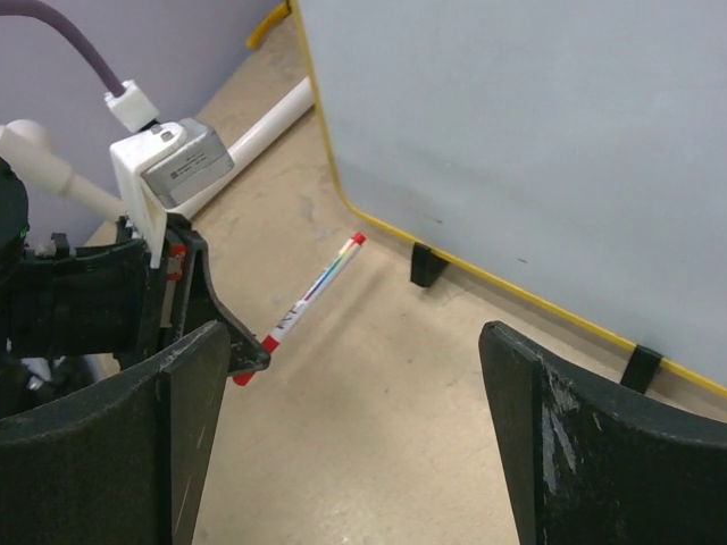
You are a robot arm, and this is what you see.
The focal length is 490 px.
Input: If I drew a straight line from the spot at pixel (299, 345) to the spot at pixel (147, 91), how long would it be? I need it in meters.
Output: ~0.428 m
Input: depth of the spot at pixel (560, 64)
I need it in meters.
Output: Depth: 0.204 m.
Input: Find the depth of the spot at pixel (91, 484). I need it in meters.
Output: 0.071 m.
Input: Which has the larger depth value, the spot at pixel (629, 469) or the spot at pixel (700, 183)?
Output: That's the spot at pixel (700, 183).
